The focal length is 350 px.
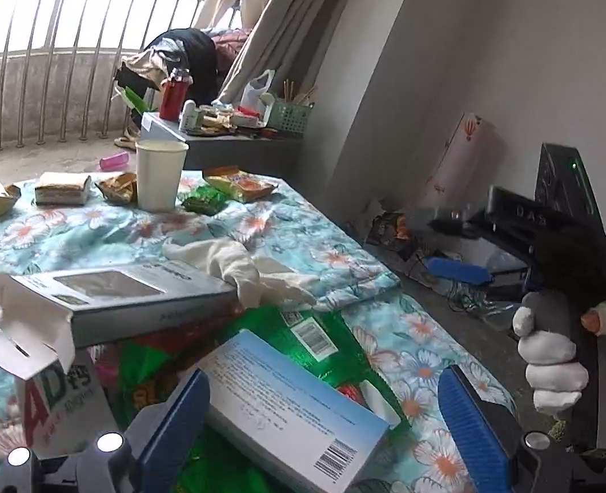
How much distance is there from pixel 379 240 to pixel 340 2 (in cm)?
111.7

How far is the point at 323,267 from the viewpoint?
1.412ft

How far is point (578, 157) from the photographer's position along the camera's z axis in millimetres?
195

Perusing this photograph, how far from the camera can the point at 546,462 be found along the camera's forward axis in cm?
5.7

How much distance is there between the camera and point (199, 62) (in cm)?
140.8

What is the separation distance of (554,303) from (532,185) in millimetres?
1604

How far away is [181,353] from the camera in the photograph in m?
0.24

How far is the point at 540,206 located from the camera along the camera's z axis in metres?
0.17

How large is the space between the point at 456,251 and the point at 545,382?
1691 millimetres

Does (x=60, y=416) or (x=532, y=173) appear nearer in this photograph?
(x=60, y=416)

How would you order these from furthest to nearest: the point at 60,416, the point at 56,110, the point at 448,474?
the point at 56,110 > the point at 448,474 > the point at 60,416

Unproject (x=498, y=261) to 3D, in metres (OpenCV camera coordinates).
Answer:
(0.883, 0.050, 1.419)

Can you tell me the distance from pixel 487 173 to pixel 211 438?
178.5 cm

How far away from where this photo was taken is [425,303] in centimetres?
143.4

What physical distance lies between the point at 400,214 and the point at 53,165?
1.82 meters

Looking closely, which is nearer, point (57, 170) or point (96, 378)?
point (96, 378)

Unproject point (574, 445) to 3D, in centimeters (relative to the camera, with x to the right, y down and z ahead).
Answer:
(17.0, 12.1, 14.3)

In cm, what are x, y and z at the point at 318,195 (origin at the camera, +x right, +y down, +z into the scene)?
(7.1, -23.2, 157.7)

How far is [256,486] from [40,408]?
139 mm

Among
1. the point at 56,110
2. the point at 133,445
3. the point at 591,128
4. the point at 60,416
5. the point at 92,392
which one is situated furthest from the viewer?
the point at 56,110

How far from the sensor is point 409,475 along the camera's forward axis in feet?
0.75

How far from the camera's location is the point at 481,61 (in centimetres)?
148.5

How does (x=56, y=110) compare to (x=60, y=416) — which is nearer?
(x=60, y=416)
